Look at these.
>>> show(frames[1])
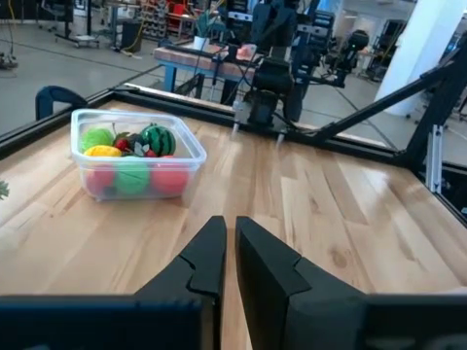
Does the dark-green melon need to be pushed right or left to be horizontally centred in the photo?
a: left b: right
b

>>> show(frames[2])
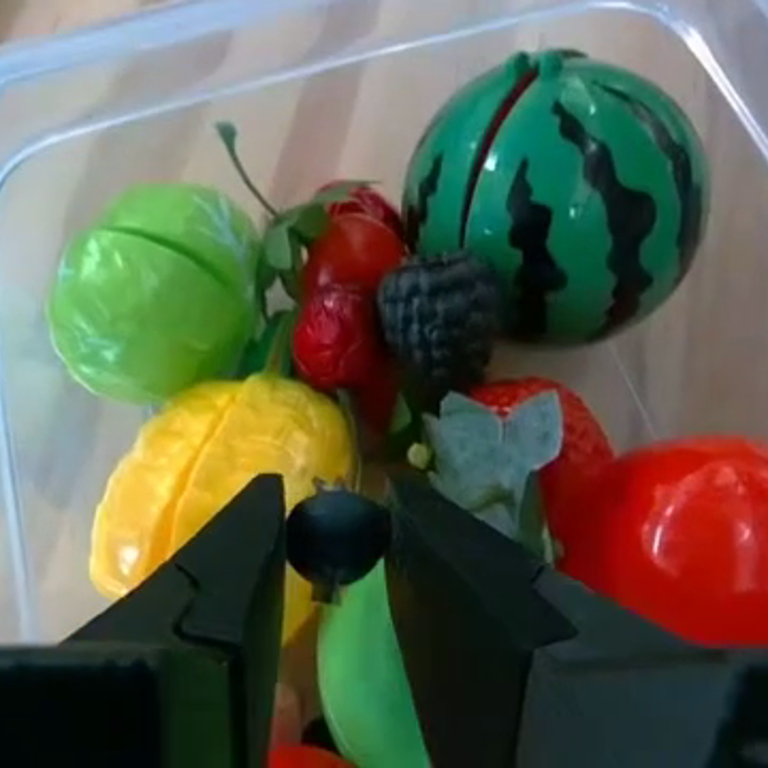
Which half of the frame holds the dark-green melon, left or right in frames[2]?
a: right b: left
a

